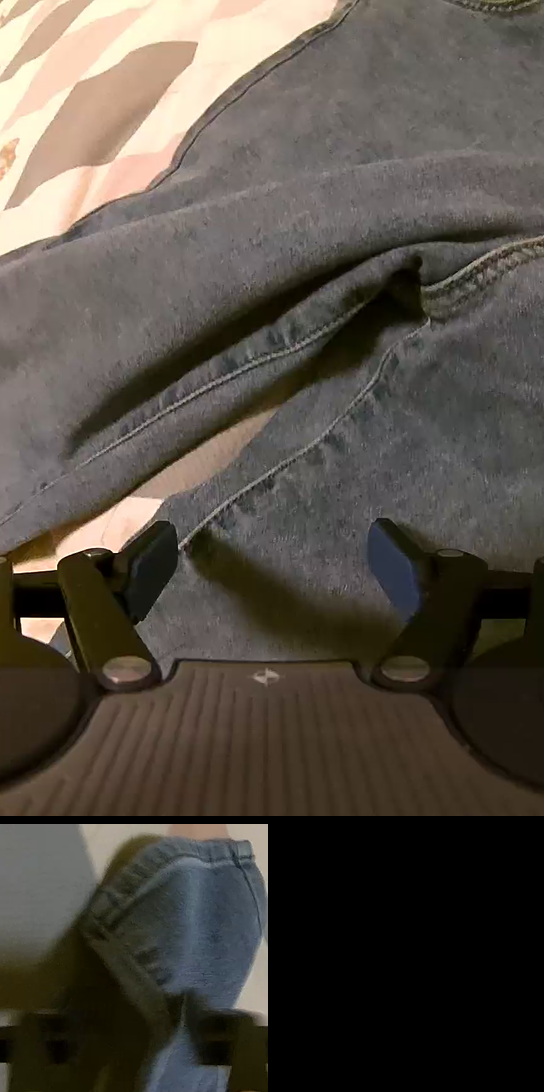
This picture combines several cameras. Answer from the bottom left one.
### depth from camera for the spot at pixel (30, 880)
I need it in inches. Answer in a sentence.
The z-distance from the camera to the spot at pixel (30, 880) is 5.7 inches.

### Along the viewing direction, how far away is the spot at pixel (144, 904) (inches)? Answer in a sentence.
The range from the camera to the spot at pixel (144, 904) is 6.0 inches.

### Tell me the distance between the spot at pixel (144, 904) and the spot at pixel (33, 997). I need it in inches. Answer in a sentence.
The spot at pixel (144, 904) and the spot at pixel (33, 997) are 2.4 inches apart.

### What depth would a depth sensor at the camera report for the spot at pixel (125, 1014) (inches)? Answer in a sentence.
The spot at pixel (125, 1014) appears at a camera distance of 6.6 inches.

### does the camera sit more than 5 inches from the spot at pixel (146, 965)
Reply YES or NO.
YES

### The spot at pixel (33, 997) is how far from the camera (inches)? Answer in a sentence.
In camera coordinates, the spot at pixel (33, 997) has a depth of 5.9 inches.

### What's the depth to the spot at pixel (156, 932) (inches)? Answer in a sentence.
The camera is separated from the spot at pixel (156, 932) by 6.0 inches.

